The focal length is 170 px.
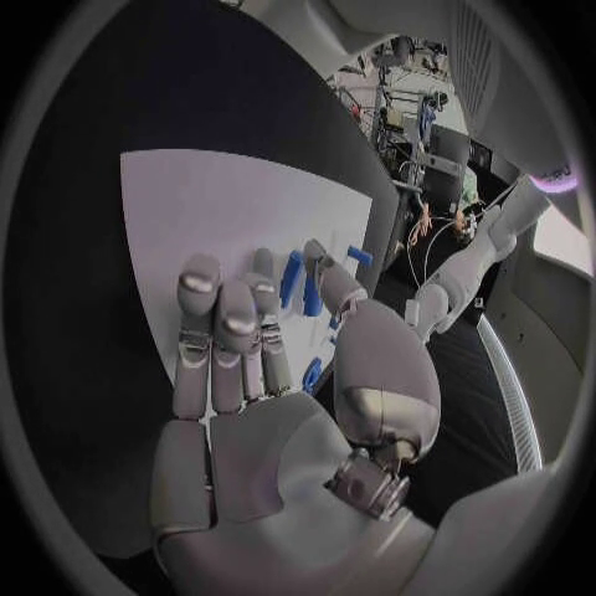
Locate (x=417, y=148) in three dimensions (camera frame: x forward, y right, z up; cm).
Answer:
(83.8, 92.4, 88.8)

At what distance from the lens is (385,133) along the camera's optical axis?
982 millimetres

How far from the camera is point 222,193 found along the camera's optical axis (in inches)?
3.78

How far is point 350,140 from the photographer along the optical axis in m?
0.184

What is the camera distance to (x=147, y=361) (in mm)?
90

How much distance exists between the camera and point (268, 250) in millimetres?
145

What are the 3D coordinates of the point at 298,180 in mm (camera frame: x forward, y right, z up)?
(143, 5, 88)

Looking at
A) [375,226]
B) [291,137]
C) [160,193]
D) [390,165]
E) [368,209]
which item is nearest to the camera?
[160,193]

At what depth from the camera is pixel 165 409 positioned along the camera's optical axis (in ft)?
0.365

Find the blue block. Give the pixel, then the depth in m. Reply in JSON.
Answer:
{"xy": [292, 275], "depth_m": 0.166}

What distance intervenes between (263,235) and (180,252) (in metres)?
0.069

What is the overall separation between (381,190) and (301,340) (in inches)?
14.15

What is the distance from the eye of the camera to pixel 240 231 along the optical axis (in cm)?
11.7

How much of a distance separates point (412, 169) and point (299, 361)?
135.1 cm

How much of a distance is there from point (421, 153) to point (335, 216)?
1286 millimetres

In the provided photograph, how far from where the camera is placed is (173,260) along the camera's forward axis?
0.281 ft

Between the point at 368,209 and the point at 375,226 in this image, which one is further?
the point at 375,226

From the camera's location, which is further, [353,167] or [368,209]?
[368,209]
